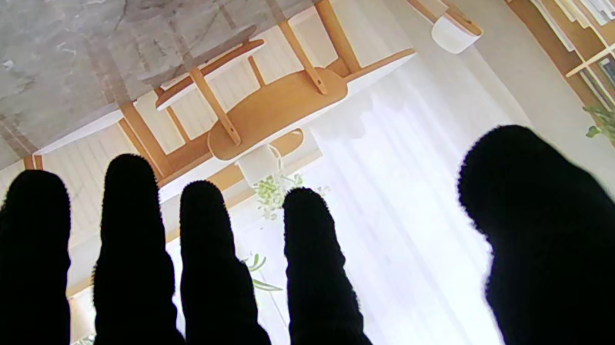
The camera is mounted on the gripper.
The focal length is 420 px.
1. Any idea how far pixel (484, 256) is from pixel (597, 105)? In centimetres, please. Number only.
22.0
2. Say the depth of pixel (294, 43). In centimetres, please. Number only.
50.5
3. What depth does the camera see pixel (342, 41) at? In centimetres, please. Number only.
50.9
4. How far is pixel (329, 47) to pixel (575, 1)? In centimetres, please. Number only.
30.2
5. What's the camera depth reading for pixel (329, 47)? In centimetres, please. Number only.
50.6
6. Distance from camera to pixel (597, 105): does it exceed 29 cm?
yes
